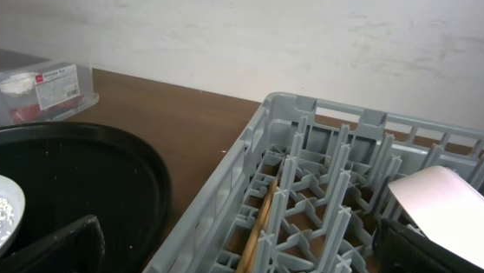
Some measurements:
[request] Along the line the hand is pointing, how far ahead of the fingertips does the chopstick lie?
[reply] 10.7 centimeters ahead.
[request] To get my fingers lined up with the chopstick, which way and how far do I move sideways?
[reply] It comes to 1.0 centimeters to the right.
[request] how far is the chopstick off the gripper line vertically in the hand cam
[reply] Go 14.5 centimeters down.
